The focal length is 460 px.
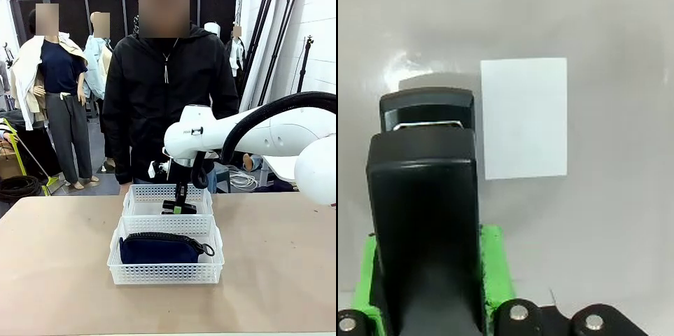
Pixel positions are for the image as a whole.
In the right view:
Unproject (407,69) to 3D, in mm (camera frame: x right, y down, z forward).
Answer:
(-39, -39, 176)

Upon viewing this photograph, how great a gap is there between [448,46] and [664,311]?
0.168 m

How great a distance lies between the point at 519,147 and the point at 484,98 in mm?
25

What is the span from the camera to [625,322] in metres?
0.105

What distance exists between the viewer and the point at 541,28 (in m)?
0.177

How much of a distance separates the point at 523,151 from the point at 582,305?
8.4 cm

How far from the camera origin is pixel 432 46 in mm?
175

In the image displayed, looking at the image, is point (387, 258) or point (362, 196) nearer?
point (387, 258)

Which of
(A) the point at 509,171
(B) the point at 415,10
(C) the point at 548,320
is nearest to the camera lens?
(C) the point at 548,320

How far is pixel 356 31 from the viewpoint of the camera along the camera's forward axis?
0.557ft

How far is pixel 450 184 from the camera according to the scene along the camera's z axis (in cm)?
11.1

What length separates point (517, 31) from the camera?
0.579 ft

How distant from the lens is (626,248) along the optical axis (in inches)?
8.19

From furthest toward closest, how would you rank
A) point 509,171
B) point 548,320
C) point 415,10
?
point 509,171 → point 415,10 → point 548,320

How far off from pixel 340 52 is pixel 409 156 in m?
0.087

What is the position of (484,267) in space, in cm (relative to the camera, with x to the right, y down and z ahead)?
(-0.6, 2.9, 13.0)

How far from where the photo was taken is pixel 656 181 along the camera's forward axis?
20.0 centimetres

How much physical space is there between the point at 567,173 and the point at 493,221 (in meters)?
0.038

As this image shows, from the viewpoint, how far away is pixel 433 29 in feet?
0.567

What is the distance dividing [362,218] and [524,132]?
7.9 cm

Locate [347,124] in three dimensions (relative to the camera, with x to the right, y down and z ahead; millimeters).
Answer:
(-65, -18, 180)

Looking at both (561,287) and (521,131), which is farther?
(561,287)

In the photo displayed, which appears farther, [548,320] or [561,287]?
[561,287]
